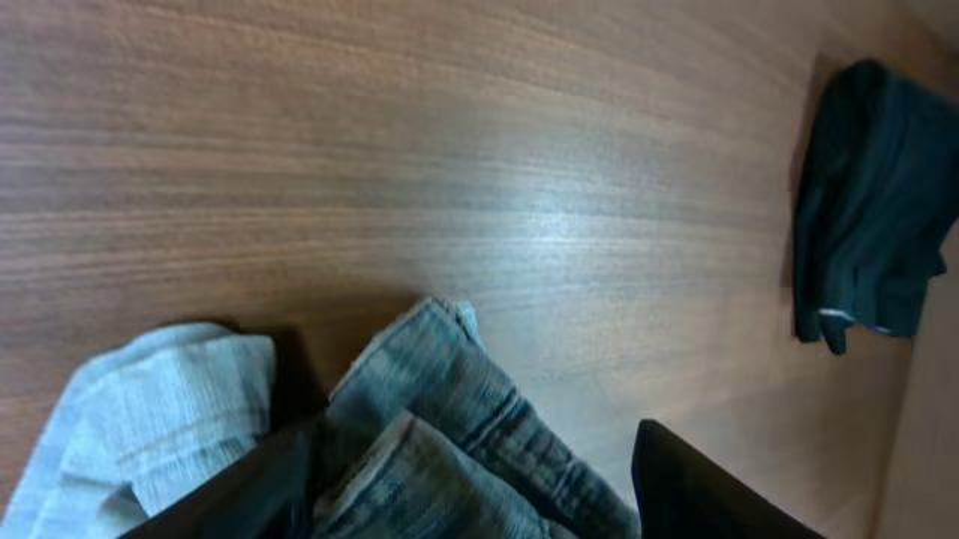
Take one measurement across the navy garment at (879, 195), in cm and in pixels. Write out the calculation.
Actual size ≈ 22.3 cm
Endpoints: (859, 322), (899, 77)
Apparent size = √((899 − 859)² + (322 − 77)²) = 248 px
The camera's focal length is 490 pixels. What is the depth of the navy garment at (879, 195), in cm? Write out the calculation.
Distance = focal length × actual size ÷ apparent size = 490 × 22.3 ÷ 248 = 44.1 cm
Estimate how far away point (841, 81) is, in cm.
41.4
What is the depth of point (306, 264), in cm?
19.8
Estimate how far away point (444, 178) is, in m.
0.23
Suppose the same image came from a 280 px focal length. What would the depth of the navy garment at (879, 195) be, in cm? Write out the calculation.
Distance = focal length × actual size ÷ apparent size = 280 × 22.3 ÷ 248 = 25.2 cm
